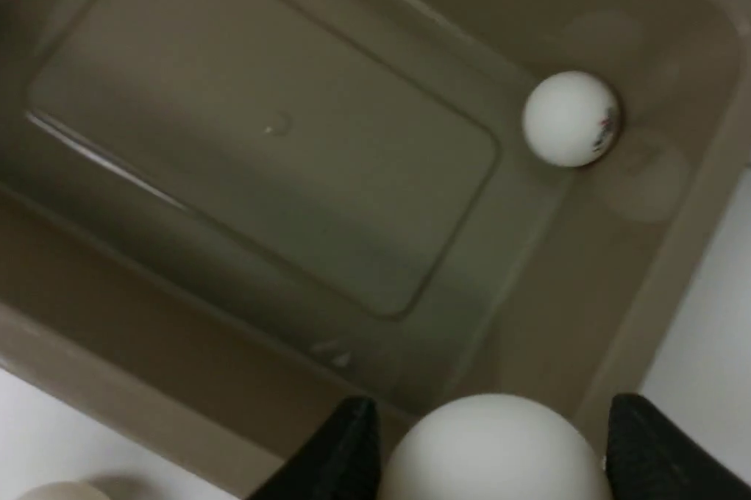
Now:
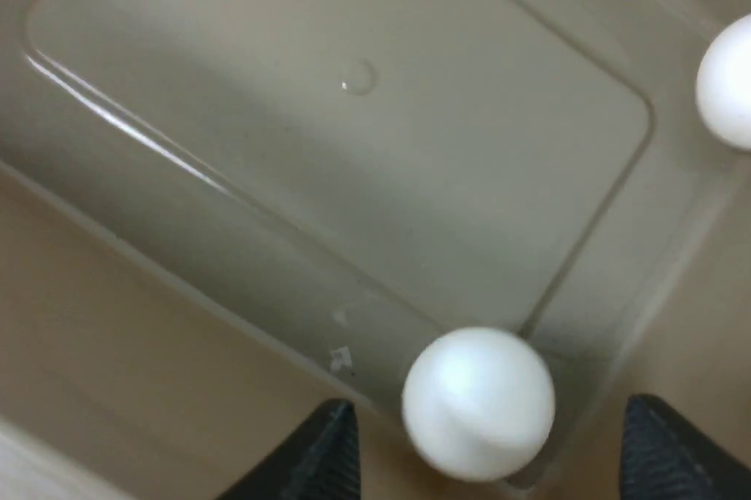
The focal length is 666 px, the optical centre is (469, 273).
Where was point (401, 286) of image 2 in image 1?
[317, 274]
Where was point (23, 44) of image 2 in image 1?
[25, 105]
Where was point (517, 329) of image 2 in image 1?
[406, 303]
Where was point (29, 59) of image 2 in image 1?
[30, 115]
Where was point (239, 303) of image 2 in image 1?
[194, 291]
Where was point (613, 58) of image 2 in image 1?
[469, 105]
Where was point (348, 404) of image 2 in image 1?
on the gripper
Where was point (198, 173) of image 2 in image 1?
[160, 196]
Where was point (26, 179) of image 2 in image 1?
[28, 204]
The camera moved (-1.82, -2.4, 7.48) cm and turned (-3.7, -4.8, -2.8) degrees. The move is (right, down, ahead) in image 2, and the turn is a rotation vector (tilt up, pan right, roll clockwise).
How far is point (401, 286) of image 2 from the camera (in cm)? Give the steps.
Match in image 1: (317, 274)
Lens distortion: small
Corrected for the turn = (317, 274) rotated by (3.7, 4.8, 2.8) degrees = (376, 225)
Parallax in y = 225 − 286 = -61 px
Pixels from centre = 225 − 273 = -48 px
Depth = (focal length × move down − pixels from centre × move ahead) ÷ parallax = (666 × (-2.4) − (-48) × 7.48) ÷ (-61) = (-1598.4 − (-359.04)) ÷ (-61) = -1239.36 ÷ (-61) = 20.3 cm
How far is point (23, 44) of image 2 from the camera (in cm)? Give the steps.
Match in image 1: (25, 105)
Lens distortion: small
Corrected for the turn = (25, 105) rotated by (3.7, 4.8, 2.8) degrees = (103, 48)
Parallax in x = 103 − 23 = 80 px
Pixels from centre = 103 − 469 = -366 px
Depth = (focal length × move right − pixels from centre × move ahead) ÷ parallax = (666 × (-1.82) − (-366) × 7.48) ÷ 80 = (-1212.12 − (-2737.68)) ÷ 80 = 1525.56 ÷ 80 = 19.1 cm
